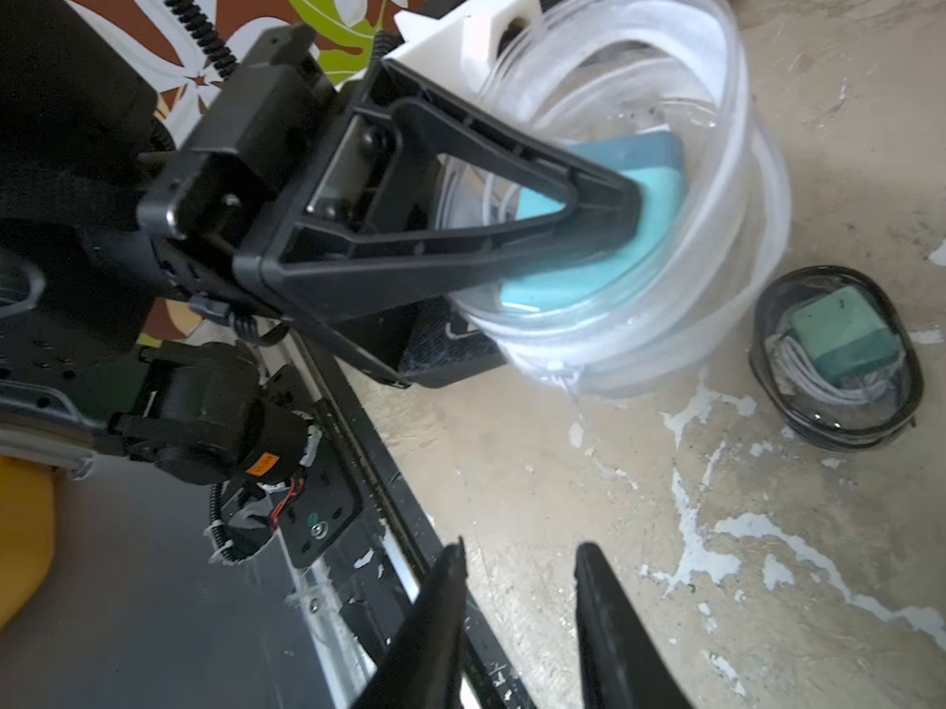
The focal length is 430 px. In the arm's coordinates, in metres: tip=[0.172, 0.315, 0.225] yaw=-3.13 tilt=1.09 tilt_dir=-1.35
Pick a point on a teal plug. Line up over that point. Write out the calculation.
Teal plug: pixel (661, 201)
Going straight down, the gripper lands at: (652, 608)
Offset right in the picture: about 0.044 m
Offset up in the picture: about 0.063 m
Picture right, in the arm's axes = (cos(yaw), sin(yaw)) = (cos(-3.13), sin(-3.13)) = (-1.000, -0.012)
Picture up, in the arm's axes = (-sin(yaw), cos(yaw)) = (0.012, -1.000)
Move = offset right * picture right + offset up * picture up = 0.044 * (-1.000, -0.012) + 0.063 * (0.012, -1.000) = (-0.043, -0.064) m
Goal = tip + move = (0.172, 0.315) + (-0.043, -0.064) = (0.129, 0.251) m
Length of the move = sqrt((-0.043)^2 + (-0.064)^2) = 0.077 m
Lined up to begin with (within 0.02 m)? 0.077 >= 0.02, so no
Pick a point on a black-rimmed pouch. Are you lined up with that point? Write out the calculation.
Black-rimmed pouch: pixel (839, 359)
Going straight down, the gripper lands at: (652, 608)
Offset right in the picture: about 0.131 m
Offset up in the picture: about 0.115 m
Picture right, in the arm's axes = (cos(yaw), sin(yaw)) = (cos(-3.13), sin(-3.13)) = (-1.000, -0.012)
Picture up, in the arm's axes = (-sin(yaw), cos(yaw)) = (0.012, -1.000)
Move = offset right * picture right + offset up * picture up = 0.131 * (-1.000, -0.012) + 0.115 * (0.012, -1.000) = (-0.130, -0.117) m
Goal = tip + move = (0.172, 0.315) + (-0.130, -0.117) = (0.042, 0.198) m
Length of the move = sqrt((-0.130)^2 + (-0.117)^2) = 0.175 m
Lined up (within 0.02 m)? 0.175 >= 0.02, so no
